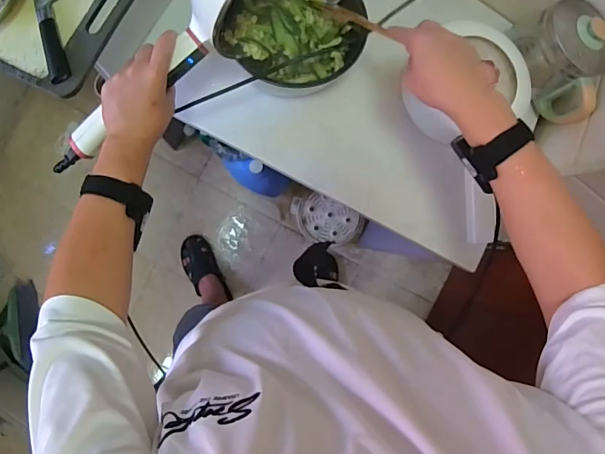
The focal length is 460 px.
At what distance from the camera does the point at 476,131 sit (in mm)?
399

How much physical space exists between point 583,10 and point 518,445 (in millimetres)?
680

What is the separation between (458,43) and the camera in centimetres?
41.0

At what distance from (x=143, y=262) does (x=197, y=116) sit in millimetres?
803

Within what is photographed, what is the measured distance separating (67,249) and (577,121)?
2.447 ft

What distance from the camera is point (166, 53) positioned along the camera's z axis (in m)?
0.46

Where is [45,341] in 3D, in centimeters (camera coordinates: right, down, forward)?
(-21.2, 9.2, 32.0)

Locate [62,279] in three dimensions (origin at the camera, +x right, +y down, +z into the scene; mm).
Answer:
(-213, 46, 360)

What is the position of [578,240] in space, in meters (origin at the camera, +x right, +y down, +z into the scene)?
(0.247, 0.013, 0.355)

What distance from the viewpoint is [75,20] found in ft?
1.67

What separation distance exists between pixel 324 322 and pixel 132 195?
23.3cm

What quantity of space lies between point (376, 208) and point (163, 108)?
1.220ft

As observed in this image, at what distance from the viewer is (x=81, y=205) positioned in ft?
1.32

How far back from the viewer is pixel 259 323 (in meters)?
0.40

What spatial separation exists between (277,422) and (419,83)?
339 mm

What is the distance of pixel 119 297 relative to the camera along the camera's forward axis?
15.66 inches

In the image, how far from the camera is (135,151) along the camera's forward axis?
44.7 centimetres

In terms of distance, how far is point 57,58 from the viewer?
484mm
